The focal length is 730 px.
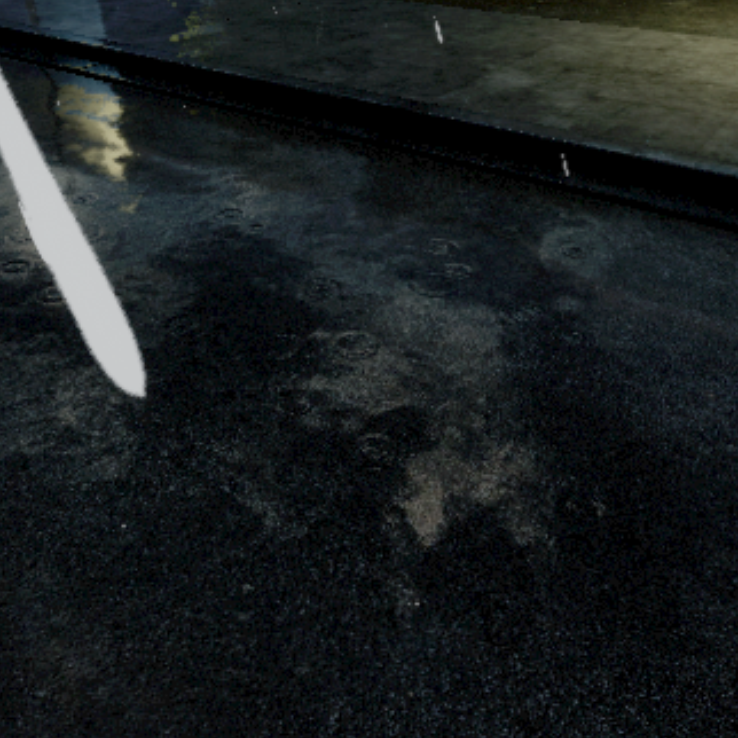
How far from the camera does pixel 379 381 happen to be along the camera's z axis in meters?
4.05

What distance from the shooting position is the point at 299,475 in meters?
3.48

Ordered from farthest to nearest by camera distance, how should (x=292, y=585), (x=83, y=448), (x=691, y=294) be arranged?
1. (x=691, y=294)
2. (x=83, y=448)
3. (x=292, y=585)

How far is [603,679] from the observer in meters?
2.70

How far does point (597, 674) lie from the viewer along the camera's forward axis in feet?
8.89

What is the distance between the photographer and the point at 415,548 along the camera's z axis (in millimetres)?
3142

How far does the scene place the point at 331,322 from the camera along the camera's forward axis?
178 inches

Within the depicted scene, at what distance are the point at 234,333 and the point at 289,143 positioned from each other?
3414 millimetres

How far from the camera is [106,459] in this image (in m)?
3.55

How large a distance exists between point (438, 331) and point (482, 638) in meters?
2.05

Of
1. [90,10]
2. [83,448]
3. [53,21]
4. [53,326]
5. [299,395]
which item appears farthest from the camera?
[90,10]

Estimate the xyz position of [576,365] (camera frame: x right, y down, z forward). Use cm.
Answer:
(117, -3, 419)

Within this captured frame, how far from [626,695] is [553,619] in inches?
13.7

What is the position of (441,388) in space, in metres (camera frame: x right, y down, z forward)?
(0.39, 0.09, 4.01)

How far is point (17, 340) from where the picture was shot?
14.3ft

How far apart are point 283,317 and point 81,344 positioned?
1.21m

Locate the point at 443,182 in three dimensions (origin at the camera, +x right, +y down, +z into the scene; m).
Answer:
(0.65, -1.66, 6.35)

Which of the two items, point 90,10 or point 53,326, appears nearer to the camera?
point 53,326

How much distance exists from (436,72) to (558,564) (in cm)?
682

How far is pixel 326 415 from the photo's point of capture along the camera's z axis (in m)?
3.82

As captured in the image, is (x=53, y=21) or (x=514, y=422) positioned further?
(x=53, y=21)

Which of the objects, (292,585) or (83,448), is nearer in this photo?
(292,585)

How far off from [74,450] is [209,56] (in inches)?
275
